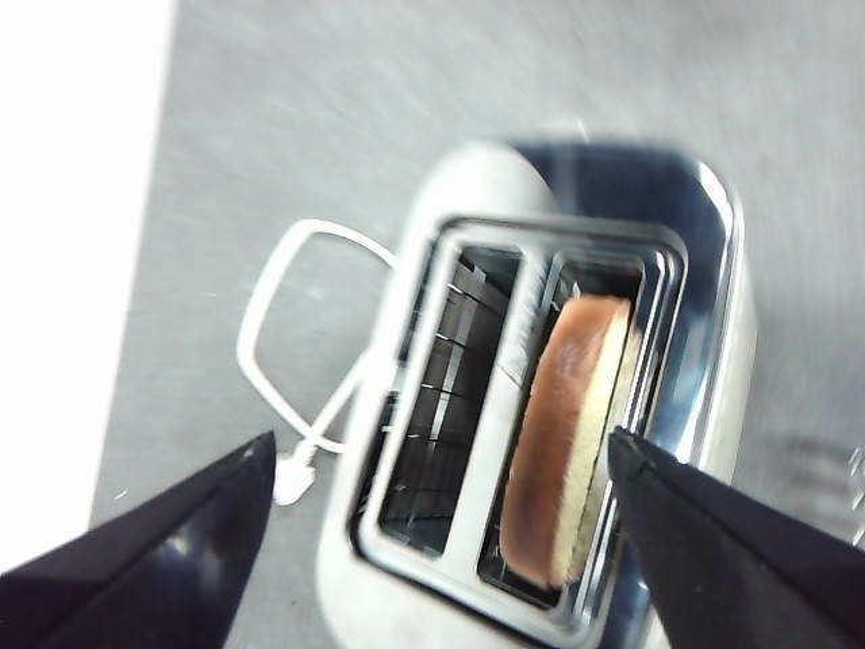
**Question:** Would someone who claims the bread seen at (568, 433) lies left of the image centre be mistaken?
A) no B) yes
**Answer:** B) yes

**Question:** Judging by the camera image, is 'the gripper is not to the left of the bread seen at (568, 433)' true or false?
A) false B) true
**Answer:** A) false

